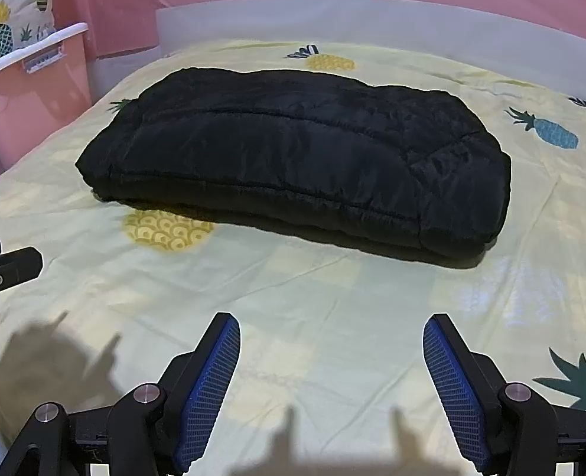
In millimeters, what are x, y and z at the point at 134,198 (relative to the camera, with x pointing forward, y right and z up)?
(410, -191, 46)

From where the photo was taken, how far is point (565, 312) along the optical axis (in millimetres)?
281

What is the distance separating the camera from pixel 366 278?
33.0cm

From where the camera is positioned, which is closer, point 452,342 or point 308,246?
point 452,342

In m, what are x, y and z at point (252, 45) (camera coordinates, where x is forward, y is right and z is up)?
(0.880, -0.119, 0.515)

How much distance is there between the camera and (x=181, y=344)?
0.277 m

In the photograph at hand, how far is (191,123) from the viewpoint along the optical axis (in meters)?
0.366

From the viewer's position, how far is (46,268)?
33.7 centimetres

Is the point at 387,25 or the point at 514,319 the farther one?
the point at 387,25

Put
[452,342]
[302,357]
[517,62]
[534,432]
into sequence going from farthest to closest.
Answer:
[517,62] → [302,357] → [452,342] → [534,432]

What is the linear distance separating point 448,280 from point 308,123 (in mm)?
202

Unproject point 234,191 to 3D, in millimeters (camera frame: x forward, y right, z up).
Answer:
(351, -57, 45)

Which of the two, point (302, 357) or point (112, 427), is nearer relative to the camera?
point (112, 427)

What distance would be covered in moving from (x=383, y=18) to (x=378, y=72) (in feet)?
0.566

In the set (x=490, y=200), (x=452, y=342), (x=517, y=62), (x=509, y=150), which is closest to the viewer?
(x=452, y=342)

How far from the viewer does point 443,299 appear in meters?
0.307

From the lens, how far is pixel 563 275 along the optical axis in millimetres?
315

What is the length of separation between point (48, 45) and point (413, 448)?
3.149ft

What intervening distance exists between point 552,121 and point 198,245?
722 mm

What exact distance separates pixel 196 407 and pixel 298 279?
0.255 meters

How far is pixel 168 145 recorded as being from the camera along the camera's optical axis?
366mm

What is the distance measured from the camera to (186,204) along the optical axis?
400mm

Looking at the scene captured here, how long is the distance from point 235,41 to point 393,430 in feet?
3.303
